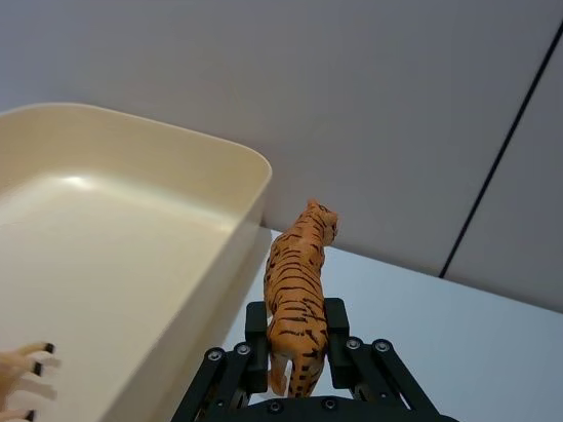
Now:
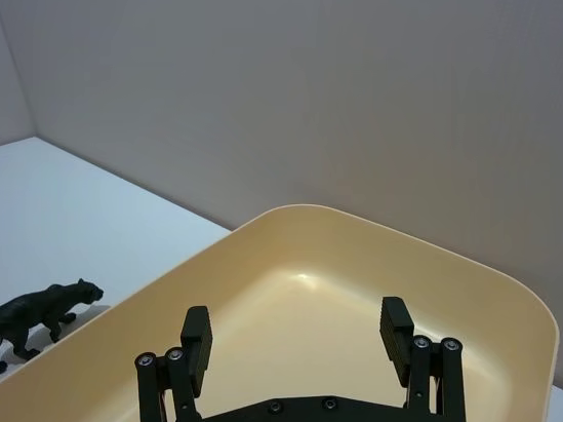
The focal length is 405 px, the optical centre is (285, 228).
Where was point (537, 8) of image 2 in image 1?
out of view
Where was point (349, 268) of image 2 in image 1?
[117, 165]
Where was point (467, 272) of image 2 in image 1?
[209, 148]
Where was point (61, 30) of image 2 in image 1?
out of view
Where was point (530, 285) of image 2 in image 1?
[257, 152]
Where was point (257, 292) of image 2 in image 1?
[23, 194]
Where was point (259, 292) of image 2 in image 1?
[26, 194]
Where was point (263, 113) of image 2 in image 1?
[4, 9]
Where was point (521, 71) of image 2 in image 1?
out of view
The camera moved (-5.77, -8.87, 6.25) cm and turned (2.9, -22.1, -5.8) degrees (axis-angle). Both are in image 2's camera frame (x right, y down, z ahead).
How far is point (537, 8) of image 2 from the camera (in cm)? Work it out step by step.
In image 1: out of view, so can't triangulate
Depth by eye ≈ 21.5 cm
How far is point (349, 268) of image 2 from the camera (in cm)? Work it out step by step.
In image 1: (117, 165)
Lens distortion: small
Corrected for the turn = (117, 165) rotated by (-2.9, 22.1, 5.8) degrees = (288, 182)
Parallax in y = 182 - 268 = -86 px
Pixels from centre = 182 - 228 = -46 px
Depth = (focal length * move down - pixels from centre * move ahead) / parallax = (405 * (-8.87) - (-46) * 6.25) / (-86) = (-3592.35 - (-287.5)) / (-86) = -3304.85 / (-86) = 38.4 cm
